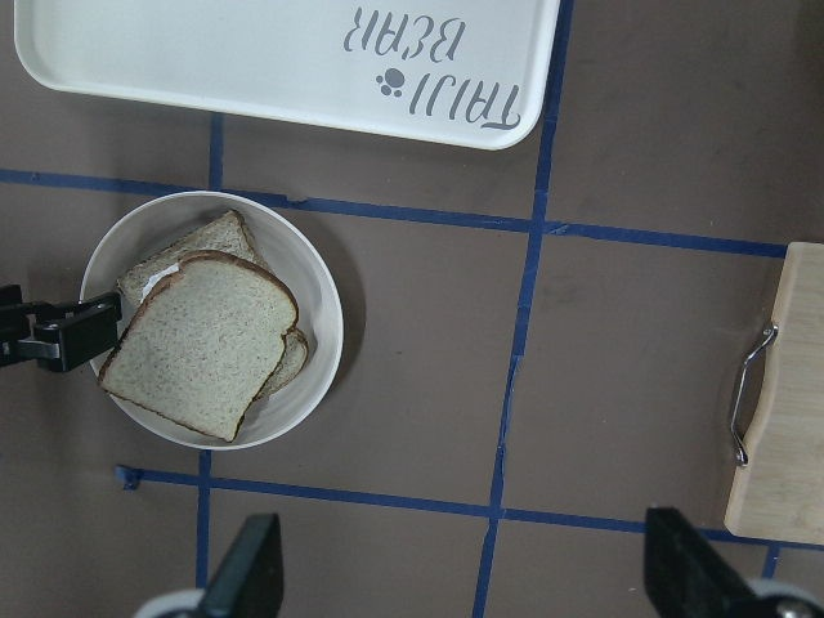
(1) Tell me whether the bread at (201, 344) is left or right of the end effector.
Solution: Left
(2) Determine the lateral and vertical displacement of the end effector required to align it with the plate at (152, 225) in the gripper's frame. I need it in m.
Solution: Left by 0.208 m, then up by 0.087 m
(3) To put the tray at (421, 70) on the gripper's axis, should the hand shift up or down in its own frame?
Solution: Up
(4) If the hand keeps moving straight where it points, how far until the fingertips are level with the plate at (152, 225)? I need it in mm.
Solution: 296 mm
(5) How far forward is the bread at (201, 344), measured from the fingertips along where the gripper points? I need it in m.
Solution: 0.274 m
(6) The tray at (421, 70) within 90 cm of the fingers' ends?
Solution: Yes
